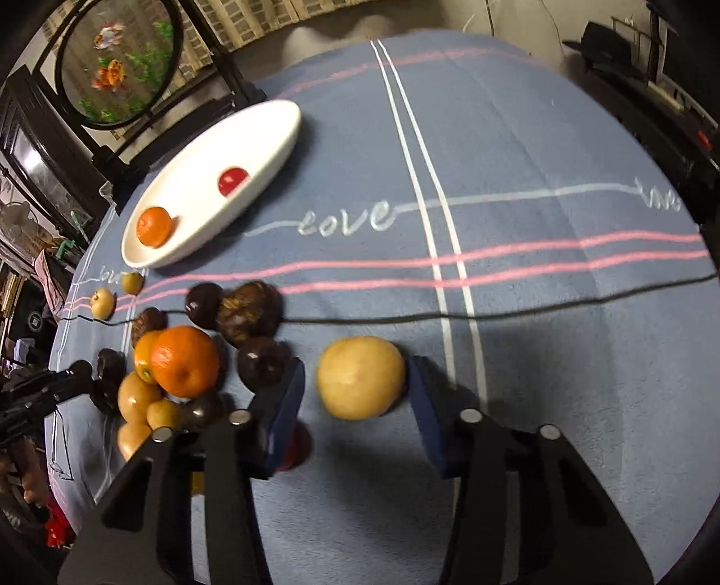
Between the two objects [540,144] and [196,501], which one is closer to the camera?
[196,501]

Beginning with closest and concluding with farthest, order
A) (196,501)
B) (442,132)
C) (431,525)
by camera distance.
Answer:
(431,525), (196,501), (442,132)

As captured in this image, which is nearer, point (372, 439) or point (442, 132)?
point (372, 439)

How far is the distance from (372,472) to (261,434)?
0.208 ft

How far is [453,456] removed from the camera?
6.5 cm

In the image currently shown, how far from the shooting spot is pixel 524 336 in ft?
0.35

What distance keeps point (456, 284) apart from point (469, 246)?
0.079 ft

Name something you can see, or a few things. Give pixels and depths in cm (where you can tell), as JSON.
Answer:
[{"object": "big yellow fruit", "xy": [360, 378], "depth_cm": 10.3}, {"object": "red tomato", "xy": [294, 445]}]

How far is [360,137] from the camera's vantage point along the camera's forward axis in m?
0.21

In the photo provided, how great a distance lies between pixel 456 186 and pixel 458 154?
3.4 centimetres

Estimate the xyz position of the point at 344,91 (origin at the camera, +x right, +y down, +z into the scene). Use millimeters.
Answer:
(-15, -242, 267)

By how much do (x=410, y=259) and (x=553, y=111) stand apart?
0.21m

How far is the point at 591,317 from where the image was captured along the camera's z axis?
97 millimetres

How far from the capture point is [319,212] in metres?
0.19

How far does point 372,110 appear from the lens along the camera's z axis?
0.23 metres

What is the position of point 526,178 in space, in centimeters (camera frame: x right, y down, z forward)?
(10.9, -7.4, 14.2)

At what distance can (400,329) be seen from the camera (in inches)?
5.15

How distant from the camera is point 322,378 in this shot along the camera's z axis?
11.2 centimetres
